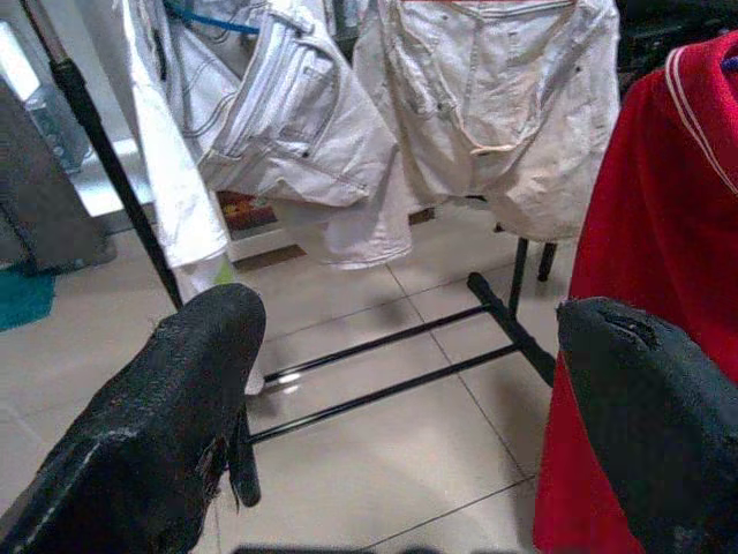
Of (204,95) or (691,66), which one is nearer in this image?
(691,66)

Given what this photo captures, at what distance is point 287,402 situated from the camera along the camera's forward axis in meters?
0.982

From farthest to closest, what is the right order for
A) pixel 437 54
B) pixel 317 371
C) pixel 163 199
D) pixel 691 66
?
1. pixel 317 371
2. pixel 437 54
3. pixel 163 199
4. pixel 691 66

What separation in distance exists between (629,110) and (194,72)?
51.7cm

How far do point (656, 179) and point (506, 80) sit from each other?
0.435 metres

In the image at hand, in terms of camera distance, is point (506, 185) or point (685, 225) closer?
point (685, 225)

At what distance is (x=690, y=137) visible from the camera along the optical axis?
10.41 inches

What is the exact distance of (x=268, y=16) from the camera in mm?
465

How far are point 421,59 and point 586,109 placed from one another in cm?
24.4

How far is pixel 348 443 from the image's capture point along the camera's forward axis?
89.2cm

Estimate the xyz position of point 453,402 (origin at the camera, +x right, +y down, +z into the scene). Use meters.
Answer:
(0.168, 0.251, 0.935)

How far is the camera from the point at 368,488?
82.6 centimetres

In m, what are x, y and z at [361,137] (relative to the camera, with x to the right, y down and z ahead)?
(-0.009, -0.168, 0.571)

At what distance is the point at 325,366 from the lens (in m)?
1.048

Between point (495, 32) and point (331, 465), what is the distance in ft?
2.494

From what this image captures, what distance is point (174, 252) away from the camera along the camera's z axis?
48.2cm

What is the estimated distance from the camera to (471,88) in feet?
2.318

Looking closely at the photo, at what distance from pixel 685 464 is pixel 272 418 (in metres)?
0.961

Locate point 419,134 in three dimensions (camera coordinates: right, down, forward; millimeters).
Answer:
(79, -224, 742)

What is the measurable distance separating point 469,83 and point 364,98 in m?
0.231

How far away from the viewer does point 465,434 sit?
34.79 inches

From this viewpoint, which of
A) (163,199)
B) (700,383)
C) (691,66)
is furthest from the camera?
(163,199)

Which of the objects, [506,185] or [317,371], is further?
[317,371]
